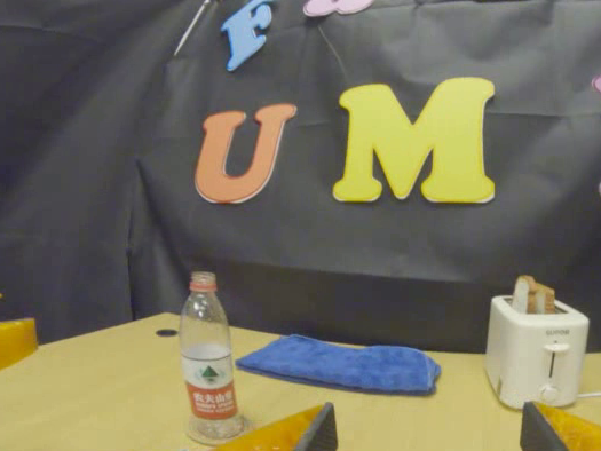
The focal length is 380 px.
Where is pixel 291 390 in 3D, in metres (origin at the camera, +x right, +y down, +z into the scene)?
(-0.030, 0.305, 0.576)

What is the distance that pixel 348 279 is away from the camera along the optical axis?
845 mm

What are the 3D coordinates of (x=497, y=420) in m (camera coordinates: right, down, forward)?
(0.258, 0.309, 0.406)

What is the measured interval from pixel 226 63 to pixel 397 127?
750 mm

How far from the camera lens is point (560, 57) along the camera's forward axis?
1.978 ft

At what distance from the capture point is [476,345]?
69.2 centimetres

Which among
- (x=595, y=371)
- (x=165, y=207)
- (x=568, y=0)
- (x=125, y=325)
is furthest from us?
(x=165, y=207)

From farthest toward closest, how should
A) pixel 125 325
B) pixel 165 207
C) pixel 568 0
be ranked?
pixel 165 207 → pixel 125 325 → pixel 568 0

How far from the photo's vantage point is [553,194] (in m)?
0.60

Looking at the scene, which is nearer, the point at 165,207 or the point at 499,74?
the point at 499,74

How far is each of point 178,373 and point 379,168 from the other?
649 mm

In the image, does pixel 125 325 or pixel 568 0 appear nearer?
pixel 568 0

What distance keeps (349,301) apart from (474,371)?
337mm

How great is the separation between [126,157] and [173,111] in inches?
9.47

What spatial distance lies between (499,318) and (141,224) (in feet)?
3.84

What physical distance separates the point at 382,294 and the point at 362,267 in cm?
8.4

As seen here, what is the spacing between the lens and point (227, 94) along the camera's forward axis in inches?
45.97

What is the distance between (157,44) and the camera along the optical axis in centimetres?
123.6

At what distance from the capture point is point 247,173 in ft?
3.47

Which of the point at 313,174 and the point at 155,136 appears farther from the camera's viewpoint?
the point at 155,136

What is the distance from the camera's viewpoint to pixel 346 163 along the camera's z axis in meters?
0.88

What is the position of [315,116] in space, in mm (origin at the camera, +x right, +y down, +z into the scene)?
(24, -325, 962)

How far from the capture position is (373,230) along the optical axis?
0.82 meters
